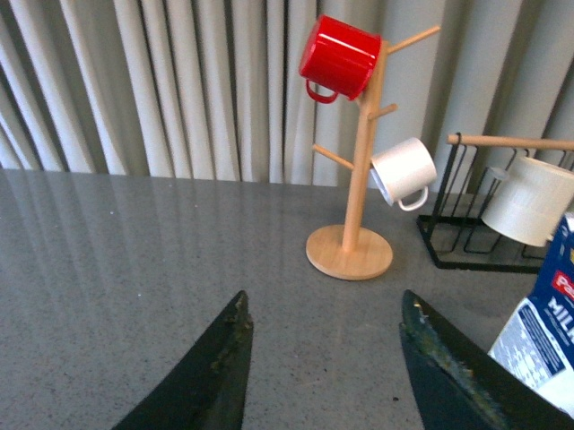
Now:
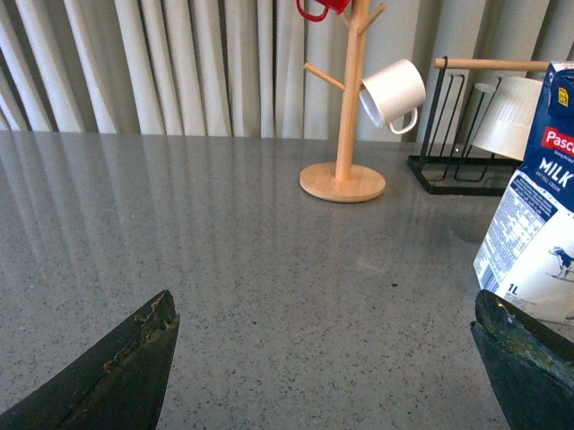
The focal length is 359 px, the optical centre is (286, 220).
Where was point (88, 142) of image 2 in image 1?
[98, 187]
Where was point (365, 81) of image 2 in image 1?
[374, 161]
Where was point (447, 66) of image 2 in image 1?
[461, 142]
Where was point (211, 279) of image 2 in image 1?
hidden
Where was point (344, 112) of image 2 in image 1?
[353, 190]
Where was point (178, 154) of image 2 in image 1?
[186, 206]
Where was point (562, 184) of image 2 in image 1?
[571, 339]
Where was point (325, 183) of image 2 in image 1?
[331, 255]
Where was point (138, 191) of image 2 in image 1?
[145, 258]
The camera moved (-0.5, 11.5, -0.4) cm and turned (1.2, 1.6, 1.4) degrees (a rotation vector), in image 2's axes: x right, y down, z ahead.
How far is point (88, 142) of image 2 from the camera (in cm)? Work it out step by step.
Match in image 1: (98, 187)
Lens distortion: small
Corrected for the turn = (98, 187) rotated by (-1.2, -1.6, -1.4) degrees = (85, 199)
Shift in y = 199 - 142 = 57 px
Pixels from centre = 199 - 220 = -21 px
Depth = (focal length * move down - pixels from centre * move ahead) / shift = (359 * 11.5 - (-21) * (-0.4)) / 57 = (4128.5 - 8.4) / 57 = 4120.1 / 57 = 72.3 cm
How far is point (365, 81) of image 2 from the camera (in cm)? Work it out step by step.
Match in image 1: (374, 161)
Lens distortion: small
Corrected for the turn = (374, 161) rotated by (-1.2, -1.6, -1.4) degrees = (362, 167)
Shift in y = 167 - 81 = 86 px
Pixels from centre = 167 - 220 = -53 px
Depth = (focal length * move down - pixels from centre * move ahead) / shift = (359 * 11.5 - (-53) * (-0.4)) / 86 = (4128.5 - 21.2) / 86 = 4107.3 / 86 = 47.8 cm
